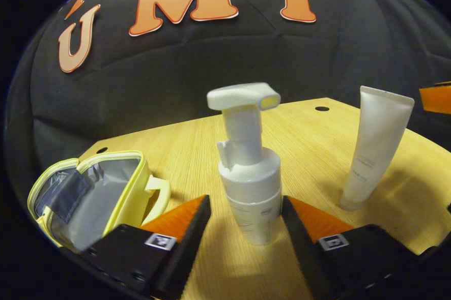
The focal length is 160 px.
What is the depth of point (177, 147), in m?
0.415
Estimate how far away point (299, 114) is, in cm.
53.9
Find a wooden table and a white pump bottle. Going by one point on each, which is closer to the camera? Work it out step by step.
Wooden table: pixel (309, 150), depth ≈ 34.2 cm
White pump bottle: pixel (250, 170), depth ≈ 9.7 cm
Depths: 9.7 < 34.2
Closer to the camera: white pump bottle
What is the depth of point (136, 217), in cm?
16.4
